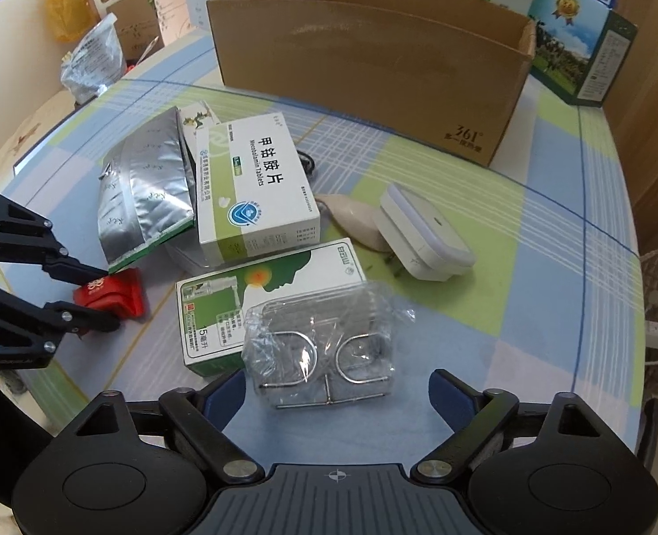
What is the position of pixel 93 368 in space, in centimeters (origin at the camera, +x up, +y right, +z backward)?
(-6.9, -17.3, -18.9)

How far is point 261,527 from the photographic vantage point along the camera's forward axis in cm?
3.9

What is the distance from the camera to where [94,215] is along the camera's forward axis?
0.862 ft

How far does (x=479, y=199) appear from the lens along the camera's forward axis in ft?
0.888

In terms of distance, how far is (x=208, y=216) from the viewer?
18.4 cm

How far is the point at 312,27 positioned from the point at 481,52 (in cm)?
15.3

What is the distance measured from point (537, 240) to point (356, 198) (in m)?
0.165

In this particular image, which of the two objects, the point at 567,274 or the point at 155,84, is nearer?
the point at 567,274

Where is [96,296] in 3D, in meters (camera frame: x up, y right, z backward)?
(-0.017, -0.163, -0.190)

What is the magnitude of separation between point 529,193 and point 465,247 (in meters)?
0.145

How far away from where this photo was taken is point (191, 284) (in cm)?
19.0

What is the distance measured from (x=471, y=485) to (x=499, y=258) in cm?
22.7

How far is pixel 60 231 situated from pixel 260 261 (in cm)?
24.4

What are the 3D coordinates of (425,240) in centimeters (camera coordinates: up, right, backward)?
(1.6, 5.4, -18.1)

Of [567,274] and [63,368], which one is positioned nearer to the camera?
[63,368]

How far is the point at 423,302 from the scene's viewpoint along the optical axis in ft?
0.718

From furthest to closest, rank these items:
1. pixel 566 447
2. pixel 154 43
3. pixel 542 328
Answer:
pixel 154 43 > pixel 542 328 > pixel 566 447

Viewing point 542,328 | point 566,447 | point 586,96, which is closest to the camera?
point 566,447

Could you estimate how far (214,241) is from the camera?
6.95 inches

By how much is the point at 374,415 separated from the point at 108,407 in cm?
15.0

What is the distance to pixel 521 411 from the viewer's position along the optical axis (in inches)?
3.04

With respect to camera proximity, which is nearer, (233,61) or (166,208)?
(166,208)

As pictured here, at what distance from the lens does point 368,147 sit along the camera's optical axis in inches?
11.97
